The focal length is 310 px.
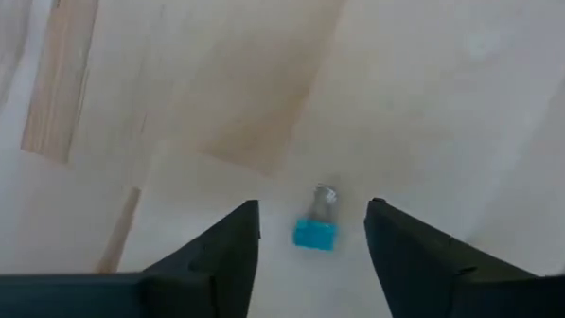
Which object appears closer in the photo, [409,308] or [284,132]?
[409,308]

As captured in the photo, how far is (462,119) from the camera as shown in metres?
0.113

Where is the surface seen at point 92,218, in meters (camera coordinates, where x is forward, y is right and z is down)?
(0.119, -0.073, 0.023)

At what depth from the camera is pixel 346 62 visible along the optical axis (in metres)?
0.106

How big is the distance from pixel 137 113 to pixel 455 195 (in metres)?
0.125

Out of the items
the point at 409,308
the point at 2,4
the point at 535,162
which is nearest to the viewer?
the point at 409,308

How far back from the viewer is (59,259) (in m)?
0.124

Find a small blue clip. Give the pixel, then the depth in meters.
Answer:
[314, 232], 0.121 meters

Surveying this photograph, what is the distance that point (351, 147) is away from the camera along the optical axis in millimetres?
114

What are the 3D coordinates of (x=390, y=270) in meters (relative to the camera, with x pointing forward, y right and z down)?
(0.086, 0.031, 0.032)

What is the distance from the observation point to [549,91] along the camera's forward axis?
11.1cm

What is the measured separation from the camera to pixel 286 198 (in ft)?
0.391

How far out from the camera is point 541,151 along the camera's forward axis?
4.61 inches

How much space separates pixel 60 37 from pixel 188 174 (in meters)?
0.061

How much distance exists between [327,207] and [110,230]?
8.6 centimetres

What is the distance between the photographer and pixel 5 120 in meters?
0.108

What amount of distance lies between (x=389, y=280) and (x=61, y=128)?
120mm
